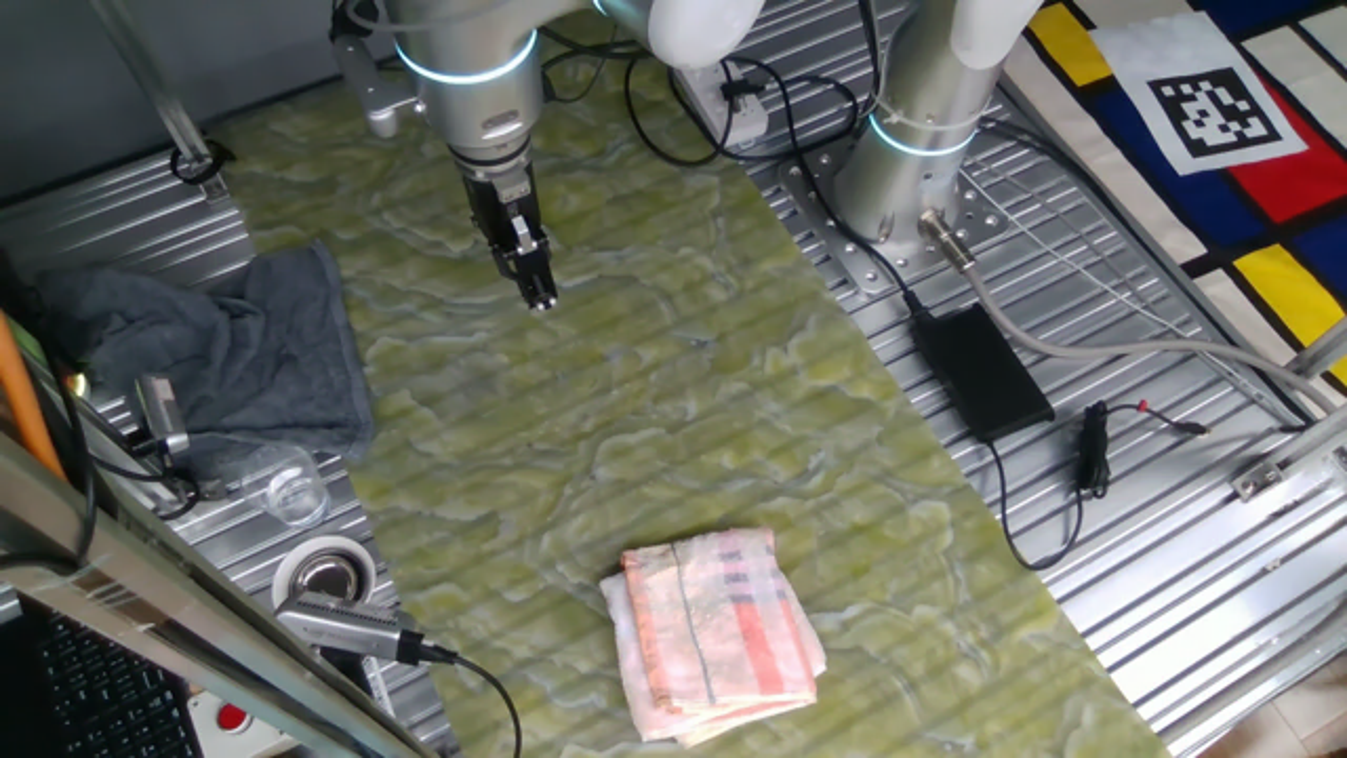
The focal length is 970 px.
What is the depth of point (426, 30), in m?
0.640
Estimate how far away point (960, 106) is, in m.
1.017
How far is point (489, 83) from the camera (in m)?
0.694
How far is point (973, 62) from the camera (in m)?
0.960
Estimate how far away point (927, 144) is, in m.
1.068
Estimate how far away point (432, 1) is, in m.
0.617
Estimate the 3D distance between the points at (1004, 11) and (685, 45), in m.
0.421
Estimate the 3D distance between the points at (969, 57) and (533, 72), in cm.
46.6
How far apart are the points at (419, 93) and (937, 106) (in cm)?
56.0
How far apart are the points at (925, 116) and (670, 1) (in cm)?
50.6
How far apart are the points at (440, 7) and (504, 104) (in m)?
0.100
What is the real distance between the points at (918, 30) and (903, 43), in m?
0.030
